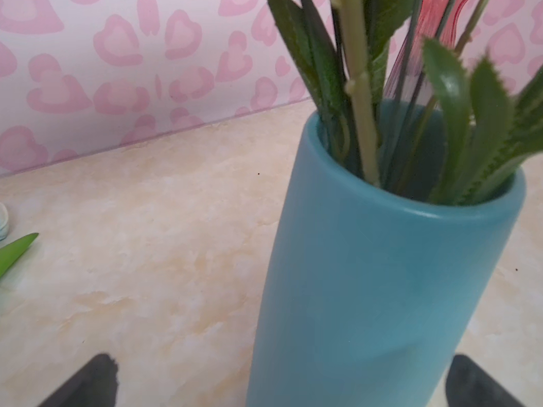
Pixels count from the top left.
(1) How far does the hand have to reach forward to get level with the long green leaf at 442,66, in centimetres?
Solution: 2.2 cm.
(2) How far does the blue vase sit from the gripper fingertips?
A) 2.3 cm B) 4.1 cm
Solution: B) 4.1 cm
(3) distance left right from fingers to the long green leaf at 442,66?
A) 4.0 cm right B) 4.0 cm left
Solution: A) 4.0 cm right
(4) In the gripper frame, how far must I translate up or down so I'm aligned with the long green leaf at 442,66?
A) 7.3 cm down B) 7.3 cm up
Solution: B) 7.3 cm up
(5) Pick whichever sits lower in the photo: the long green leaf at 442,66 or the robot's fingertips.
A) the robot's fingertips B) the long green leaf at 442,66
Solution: A) the robot's fingertips
